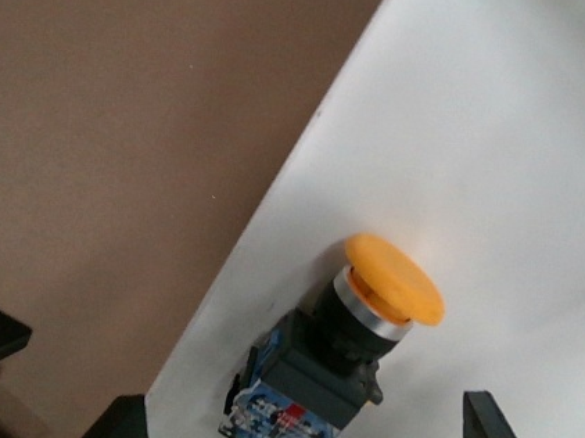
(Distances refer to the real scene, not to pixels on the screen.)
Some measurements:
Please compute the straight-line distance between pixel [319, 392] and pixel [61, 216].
The vector from pixel [319, 392] to pixel [61, 216] has a length of 0.302m.
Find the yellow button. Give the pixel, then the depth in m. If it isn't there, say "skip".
[358, 351], 0.190m
